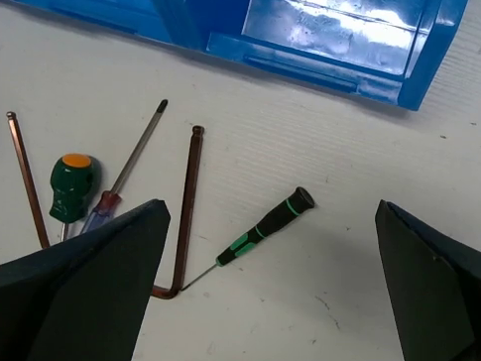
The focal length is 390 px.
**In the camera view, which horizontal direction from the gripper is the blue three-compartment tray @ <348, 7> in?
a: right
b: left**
a

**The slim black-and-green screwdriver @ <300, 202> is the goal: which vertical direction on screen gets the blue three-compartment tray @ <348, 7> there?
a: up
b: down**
b

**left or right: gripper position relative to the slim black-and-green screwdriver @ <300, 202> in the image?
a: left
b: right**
a

